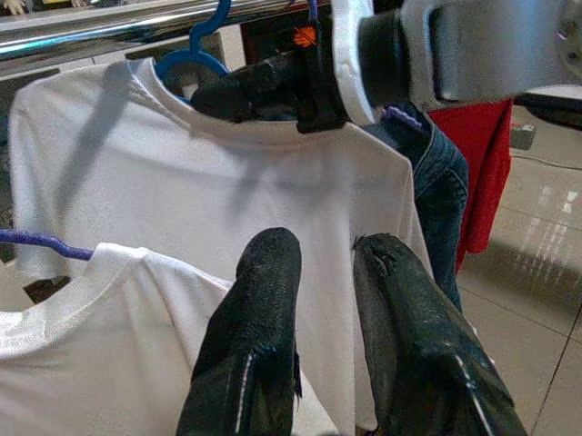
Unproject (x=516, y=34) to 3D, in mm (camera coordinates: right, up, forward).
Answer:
(93, 78, 151)

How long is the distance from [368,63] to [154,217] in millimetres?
189

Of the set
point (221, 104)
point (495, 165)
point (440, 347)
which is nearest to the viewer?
point (440, 347)

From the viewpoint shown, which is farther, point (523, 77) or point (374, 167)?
point (374, 167)

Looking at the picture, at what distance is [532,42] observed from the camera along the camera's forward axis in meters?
0.152

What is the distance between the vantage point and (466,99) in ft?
0.561

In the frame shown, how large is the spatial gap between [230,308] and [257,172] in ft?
0.765

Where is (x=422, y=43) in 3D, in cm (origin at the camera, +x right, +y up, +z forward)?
(5.9, 8.2, 16.6)

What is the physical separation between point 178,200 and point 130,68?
100mm

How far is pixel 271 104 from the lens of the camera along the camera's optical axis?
230 mm

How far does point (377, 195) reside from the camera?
0.299 metres

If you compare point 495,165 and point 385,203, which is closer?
point 385,203

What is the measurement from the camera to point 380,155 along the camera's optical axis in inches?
10.90

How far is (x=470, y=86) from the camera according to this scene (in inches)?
6.55

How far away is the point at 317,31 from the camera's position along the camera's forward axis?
0.625 feet

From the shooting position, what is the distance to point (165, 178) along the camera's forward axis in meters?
0.275

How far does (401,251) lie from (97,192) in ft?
0.823

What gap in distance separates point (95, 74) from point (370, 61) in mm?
185

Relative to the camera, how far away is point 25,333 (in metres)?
0.232

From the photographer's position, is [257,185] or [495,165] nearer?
[257,185]

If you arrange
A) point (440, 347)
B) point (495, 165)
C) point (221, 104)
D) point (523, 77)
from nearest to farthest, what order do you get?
1. point (440, 347)
2. point (523, 77)
3. point (221, 104)
4. point (495, 165)

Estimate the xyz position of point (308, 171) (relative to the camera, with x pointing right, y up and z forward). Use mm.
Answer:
(13, 41, 298)

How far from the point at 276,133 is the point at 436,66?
131mm
